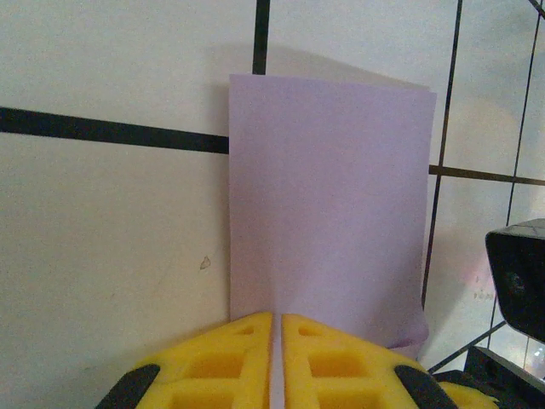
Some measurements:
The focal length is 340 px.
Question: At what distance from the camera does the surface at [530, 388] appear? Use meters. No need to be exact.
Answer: 0.13 m

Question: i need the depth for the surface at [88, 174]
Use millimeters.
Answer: 62 mm

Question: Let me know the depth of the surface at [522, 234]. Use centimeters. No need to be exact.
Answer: 13 cm

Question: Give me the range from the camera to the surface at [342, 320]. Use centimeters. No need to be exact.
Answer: 12 cm

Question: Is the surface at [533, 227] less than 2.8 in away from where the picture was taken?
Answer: no

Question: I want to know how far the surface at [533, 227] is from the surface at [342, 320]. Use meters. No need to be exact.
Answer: 0.09 m

